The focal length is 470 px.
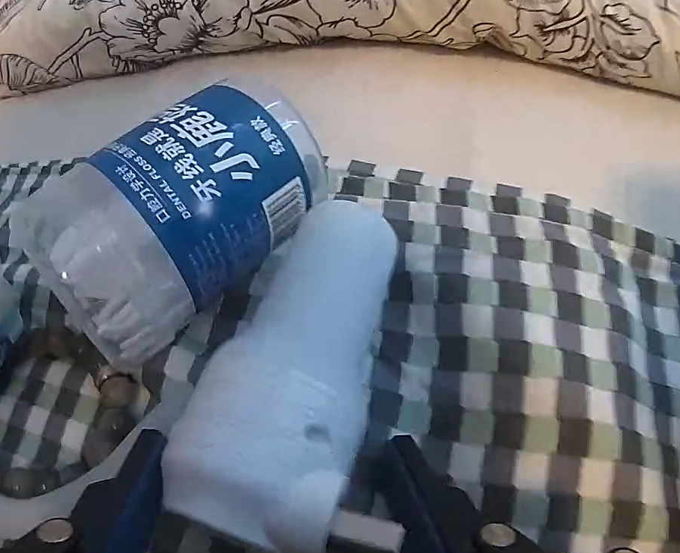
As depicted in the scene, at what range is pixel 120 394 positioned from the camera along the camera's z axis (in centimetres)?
13.3

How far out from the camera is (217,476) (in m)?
0.083

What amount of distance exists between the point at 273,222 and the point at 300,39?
18.1cm

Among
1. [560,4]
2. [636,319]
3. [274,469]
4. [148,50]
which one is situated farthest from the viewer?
[148,50]

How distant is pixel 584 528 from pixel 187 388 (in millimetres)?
119

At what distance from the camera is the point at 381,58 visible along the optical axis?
0.249 m

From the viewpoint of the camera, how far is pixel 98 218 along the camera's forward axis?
10.7 cm

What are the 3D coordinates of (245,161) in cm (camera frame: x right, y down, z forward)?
(-2.5, -3.1, 12.3)

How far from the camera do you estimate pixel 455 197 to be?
15.8 cm

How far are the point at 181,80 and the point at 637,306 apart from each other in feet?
0.869

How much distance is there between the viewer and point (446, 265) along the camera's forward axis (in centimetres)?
14.1

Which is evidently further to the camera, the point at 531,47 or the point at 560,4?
the point at 531,47

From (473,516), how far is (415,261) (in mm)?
81

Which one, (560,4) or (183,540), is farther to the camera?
(560,4)

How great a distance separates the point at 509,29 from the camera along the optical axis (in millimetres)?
217

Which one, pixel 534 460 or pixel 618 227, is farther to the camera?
pixel 618 227

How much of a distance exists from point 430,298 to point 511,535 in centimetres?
7.6

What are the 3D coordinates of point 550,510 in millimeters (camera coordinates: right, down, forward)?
(56, 57, 100)

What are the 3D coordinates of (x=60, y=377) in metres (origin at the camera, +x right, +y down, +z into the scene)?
(-0.099, 0.035, 0.142)

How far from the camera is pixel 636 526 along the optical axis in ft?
0.297

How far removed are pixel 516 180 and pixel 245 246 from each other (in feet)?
0.383

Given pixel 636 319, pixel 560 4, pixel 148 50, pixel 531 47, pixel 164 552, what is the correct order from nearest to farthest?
pixel 164 552 < pixel 636 319 < pixel 560 4 < pixel 531 47 < pixel 148 50

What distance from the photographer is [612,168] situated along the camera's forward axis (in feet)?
0.602
